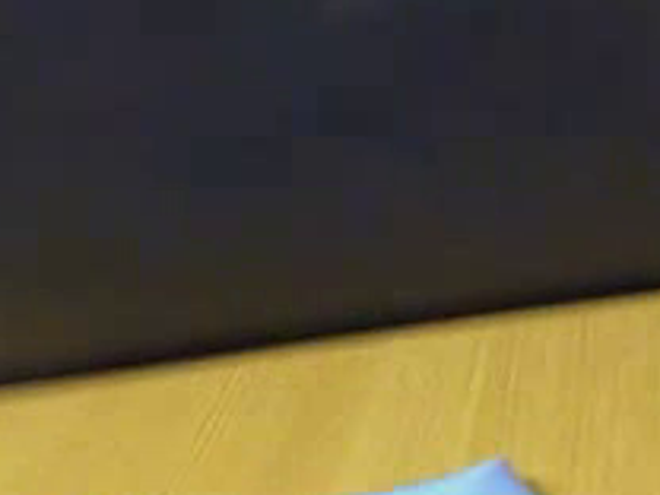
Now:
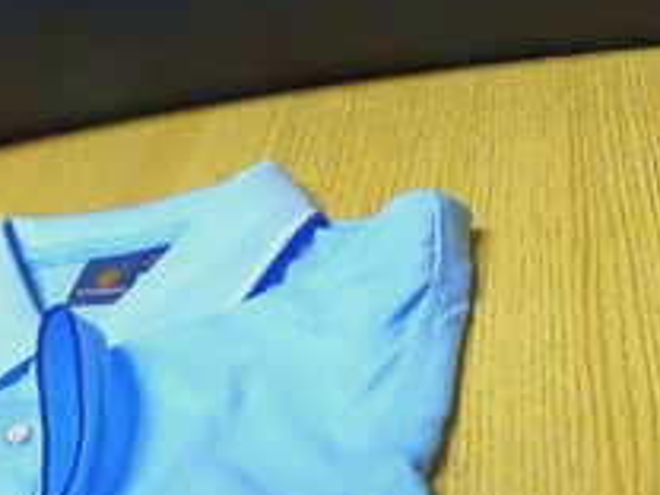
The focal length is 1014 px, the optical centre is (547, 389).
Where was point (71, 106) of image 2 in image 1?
[200, 324]
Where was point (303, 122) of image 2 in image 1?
[516, 367]
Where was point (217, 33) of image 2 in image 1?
[393, 233]
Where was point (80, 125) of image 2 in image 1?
[219, 350]
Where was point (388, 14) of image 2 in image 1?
[635, 205]
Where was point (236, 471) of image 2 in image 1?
out of view
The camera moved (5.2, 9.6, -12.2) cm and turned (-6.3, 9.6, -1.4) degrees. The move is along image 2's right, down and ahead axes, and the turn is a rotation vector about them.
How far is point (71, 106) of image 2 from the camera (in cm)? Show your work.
Same point in image 1: (200, 324)
Lens distortion: too large to triangulate
Depth by eye ≈ 48.1 cm
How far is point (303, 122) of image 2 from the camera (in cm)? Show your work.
Same point in image 1: (516, 367)
Lens distortion: too large to triangulate
Depth by eye ≈ 46.8 cm
